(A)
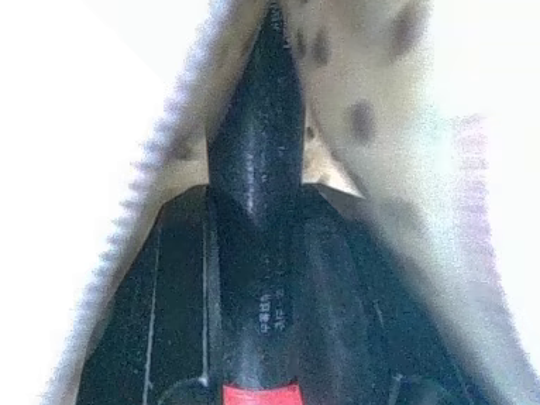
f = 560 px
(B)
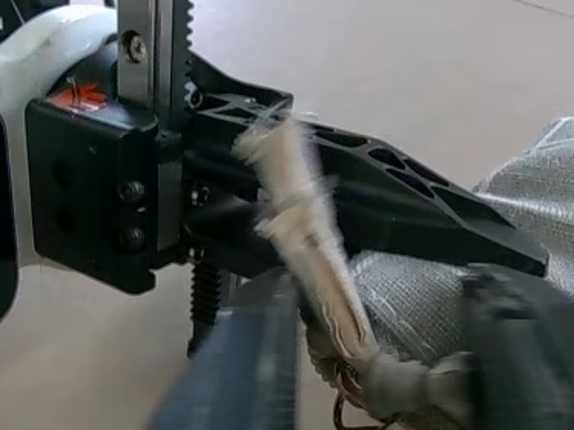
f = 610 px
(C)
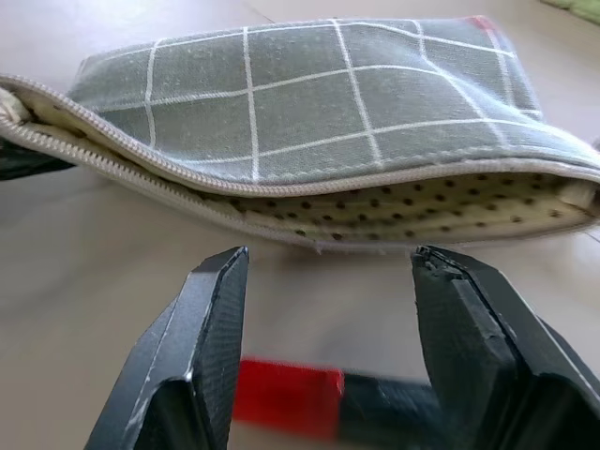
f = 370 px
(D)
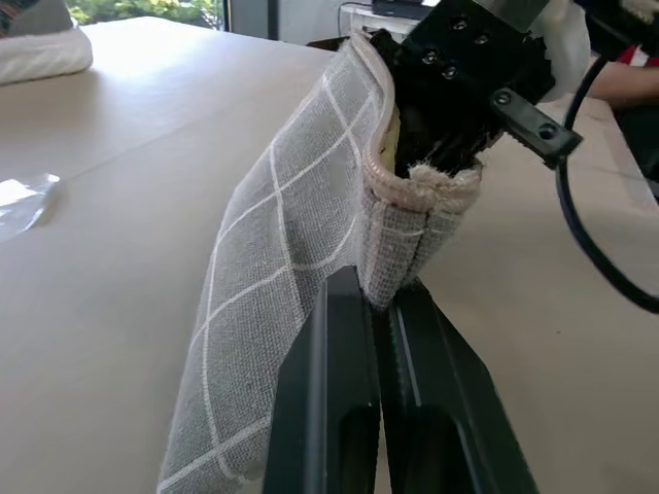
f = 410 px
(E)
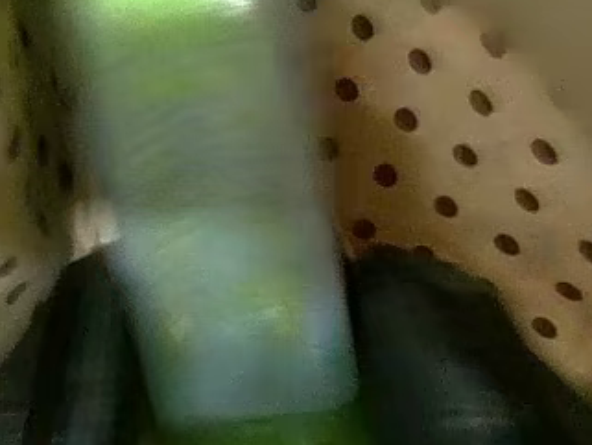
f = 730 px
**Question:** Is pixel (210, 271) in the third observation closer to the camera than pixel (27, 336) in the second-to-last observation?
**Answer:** yes

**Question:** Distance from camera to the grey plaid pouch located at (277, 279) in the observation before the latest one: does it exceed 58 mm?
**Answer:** yes

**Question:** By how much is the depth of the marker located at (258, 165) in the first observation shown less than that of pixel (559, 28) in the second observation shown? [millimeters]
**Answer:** 193 mm

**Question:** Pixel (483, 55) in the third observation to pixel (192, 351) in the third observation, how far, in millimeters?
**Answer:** 174 mm

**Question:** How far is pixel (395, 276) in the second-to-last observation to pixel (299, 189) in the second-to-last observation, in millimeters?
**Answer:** 79 mm

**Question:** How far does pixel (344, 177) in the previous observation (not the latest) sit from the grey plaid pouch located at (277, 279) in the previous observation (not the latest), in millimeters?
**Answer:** 40 mm

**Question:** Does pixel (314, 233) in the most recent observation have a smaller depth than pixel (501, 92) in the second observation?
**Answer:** yes

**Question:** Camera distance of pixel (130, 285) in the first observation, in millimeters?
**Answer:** 65 mm

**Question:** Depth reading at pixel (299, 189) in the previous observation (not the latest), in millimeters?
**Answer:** 143 mm

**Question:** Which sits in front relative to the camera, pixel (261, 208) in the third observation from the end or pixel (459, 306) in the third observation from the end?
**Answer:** pixel (459, 306) in the third observation from the end

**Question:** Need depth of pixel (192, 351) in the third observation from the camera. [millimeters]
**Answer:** 60 mm

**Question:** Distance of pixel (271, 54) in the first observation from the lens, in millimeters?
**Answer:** 80 mm

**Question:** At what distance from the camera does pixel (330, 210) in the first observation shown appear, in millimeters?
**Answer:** 81 mm

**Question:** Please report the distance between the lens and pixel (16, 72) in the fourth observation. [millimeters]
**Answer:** 396 mm

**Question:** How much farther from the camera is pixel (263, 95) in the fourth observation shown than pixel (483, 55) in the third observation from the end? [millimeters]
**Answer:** 282 mm

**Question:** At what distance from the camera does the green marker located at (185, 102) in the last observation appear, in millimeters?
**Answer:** 76 mm

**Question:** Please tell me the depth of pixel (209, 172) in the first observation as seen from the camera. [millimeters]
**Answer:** 84 mm

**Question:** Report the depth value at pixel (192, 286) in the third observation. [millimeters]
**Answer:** 76 mm

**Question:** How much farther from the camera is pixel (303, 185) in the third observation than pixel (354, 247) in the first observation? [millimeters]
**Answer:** 43 mm

